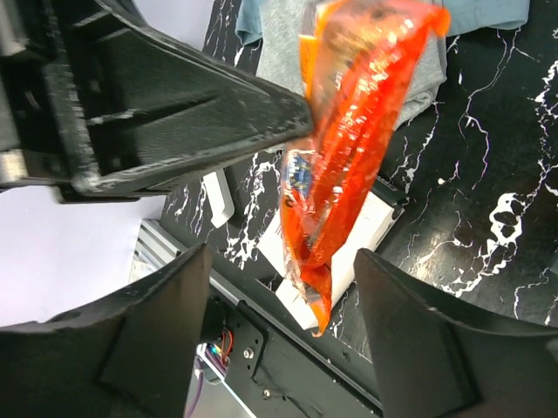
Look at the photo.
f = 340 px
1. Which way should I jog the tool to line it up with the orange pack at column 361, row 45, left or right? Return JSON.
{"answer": "right"}
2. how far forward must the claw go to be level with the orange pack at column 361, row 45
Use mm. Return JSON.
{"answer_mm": 19}
